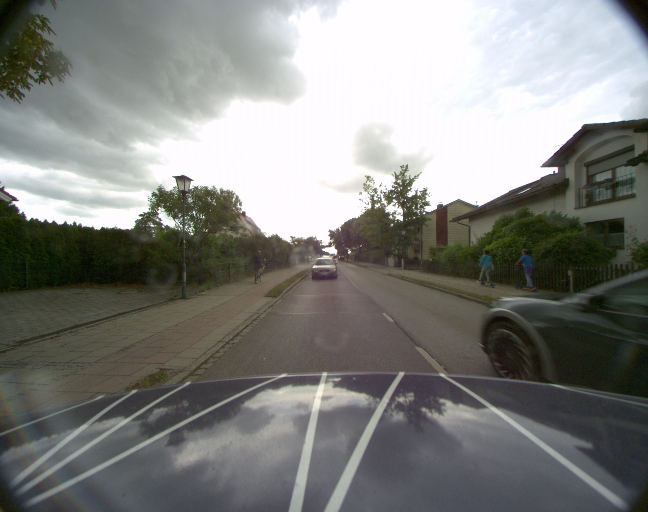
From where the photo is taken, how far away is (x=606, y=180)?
400 inches

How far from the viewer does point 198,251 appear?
13.1 meters

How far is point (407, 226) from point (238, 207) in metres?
40.8

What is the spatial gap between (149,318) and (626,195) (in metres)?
18.1

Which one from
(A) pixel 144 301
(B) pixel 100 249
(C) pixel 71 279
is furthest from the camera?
(B) pixel 100 249

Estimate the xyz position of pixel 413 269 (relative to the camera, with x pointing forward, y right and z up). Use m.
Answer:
(23.47, 9.08, -1.14)

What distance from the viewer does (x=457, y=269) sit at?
13897mm

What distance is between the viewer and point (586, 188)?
10328 millimetres

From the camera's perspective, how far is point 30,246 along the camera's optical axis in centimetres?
885

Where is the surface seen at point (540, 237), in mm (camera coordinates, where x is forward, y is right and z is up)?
(10460, 9911, 984)

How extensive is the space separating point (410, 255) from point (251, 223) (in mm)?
27922

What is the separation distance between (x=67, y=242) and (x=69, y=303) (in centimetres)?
498

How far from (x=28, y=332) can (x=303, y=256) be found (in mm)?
42151

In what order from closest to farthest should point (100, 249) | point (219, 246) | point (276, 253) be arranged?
point (100, 249), point (219, 246), point (276, 253)

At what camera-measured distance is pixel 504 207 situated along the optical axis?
15230 mm

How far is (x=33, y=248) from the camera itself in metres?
8.95

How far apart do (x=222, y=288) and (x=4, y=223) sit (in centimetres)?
773

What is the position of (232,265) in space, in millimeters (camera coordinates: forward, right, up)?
(14621, -5953, -434)

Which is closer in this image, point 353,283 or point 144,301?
point 144,301

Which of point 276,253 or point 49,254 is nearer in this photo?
point 49,254

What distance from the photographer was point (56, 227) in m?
9.85

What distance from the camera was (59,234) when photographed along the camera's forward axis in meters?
9.82
